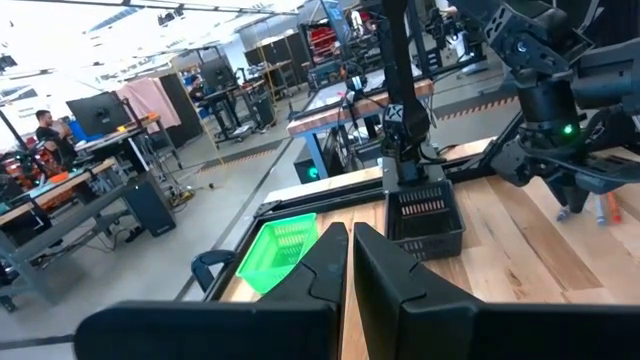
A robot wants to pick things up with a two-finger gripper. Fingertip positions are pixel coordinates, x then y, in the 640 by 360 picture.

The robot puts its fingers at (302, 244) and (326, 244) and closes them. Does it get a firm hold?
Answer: Yes

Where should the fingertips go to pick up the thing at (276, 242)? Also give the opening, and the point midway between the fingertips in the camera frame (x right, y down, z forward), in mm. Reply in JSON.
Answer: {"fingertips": [[300, 247], [324, 249]], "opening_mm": 52, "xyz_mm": [-17, 117, 576]}

